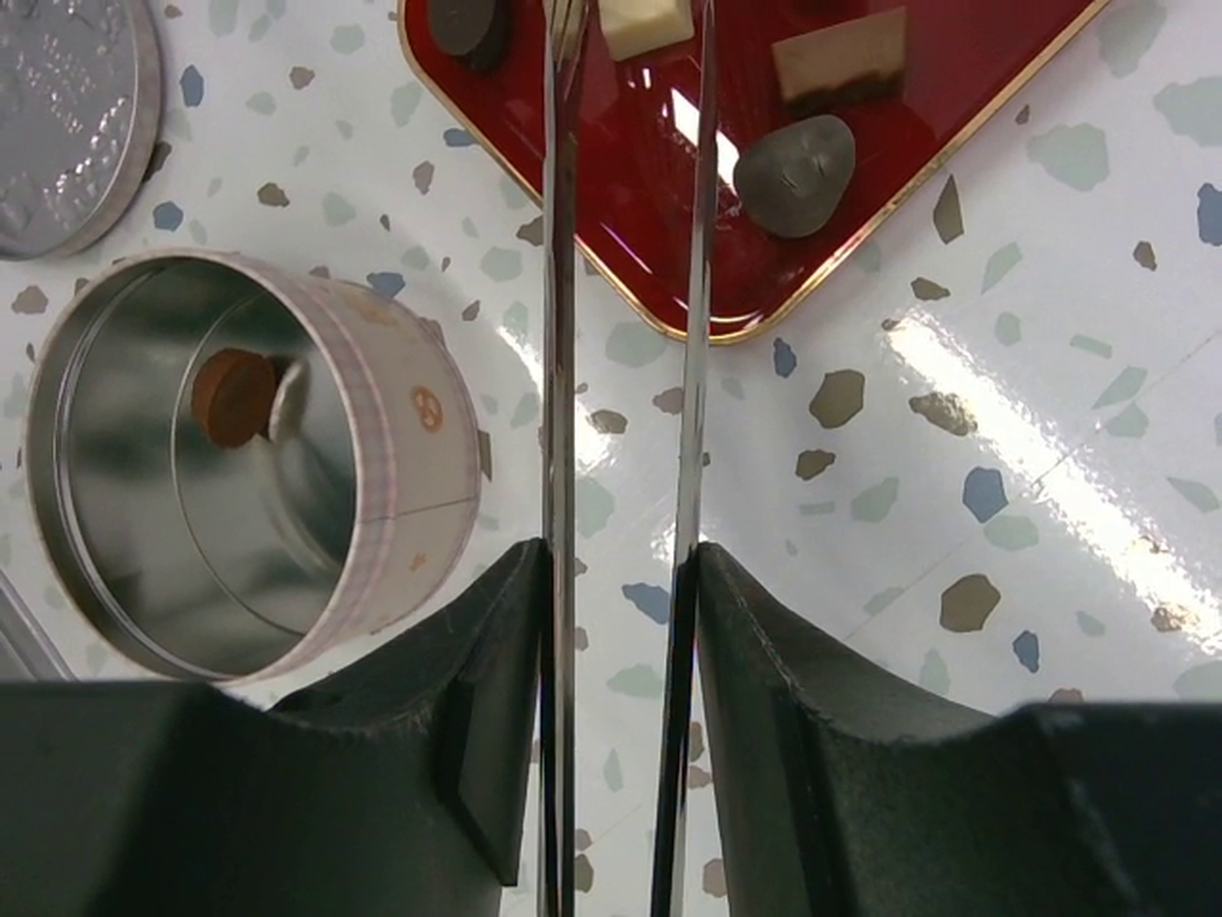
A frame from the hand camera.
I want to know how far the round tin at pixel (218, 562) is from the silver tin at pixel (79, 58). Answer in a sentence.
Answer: A string stretched from the round tin at pixel (218, 562) to the silver tin at pixel (79, 58) would measure 21.8 cm.
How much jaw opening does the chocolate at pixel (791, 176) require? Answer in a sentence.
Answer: The width across the chocolate at pixel (791, 176) works out to 3.1 cm.
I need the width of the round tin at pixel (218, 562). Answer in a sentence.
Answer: The round tin at pixel (218, 562) measures 14.9 cm across.
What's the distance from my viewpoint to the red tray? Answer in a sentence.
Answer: In this image, the depth of the red tray is roughly 20.6 cm.
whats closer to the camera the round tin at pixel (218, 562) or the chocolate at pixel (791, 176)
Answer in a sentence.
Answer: From the camera's viewpoint, the closer of the round tin at pixel (218, 562) and the chocolate at pixel (791, 176) is the chocolate.
